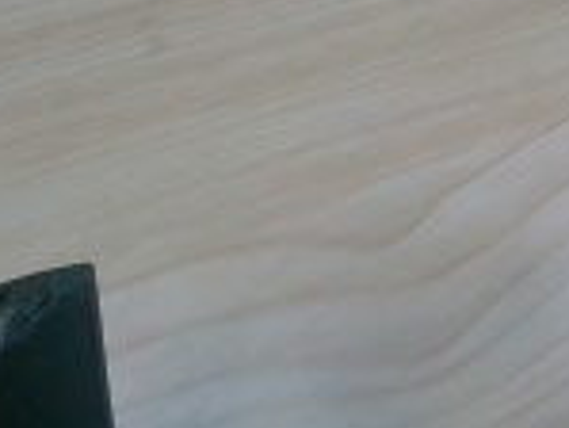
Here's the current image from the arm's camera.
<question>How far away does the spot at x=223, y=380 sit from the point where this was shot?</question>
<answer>15.0 cm</answer>
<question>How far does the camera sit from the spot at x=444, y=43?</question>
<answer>19.1 cm</answer>
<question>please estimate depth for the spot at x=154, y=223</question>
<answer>17.2 cm</answer>
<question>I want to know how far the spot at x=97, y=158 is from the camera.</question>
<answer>18.3 cm</answer>
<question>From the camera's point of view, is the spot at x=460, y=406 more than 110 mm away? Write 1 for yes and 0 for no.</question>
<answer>1</answer>
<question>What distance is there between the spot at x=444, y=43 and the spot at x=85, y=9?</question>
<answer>8.6 cm</answer>
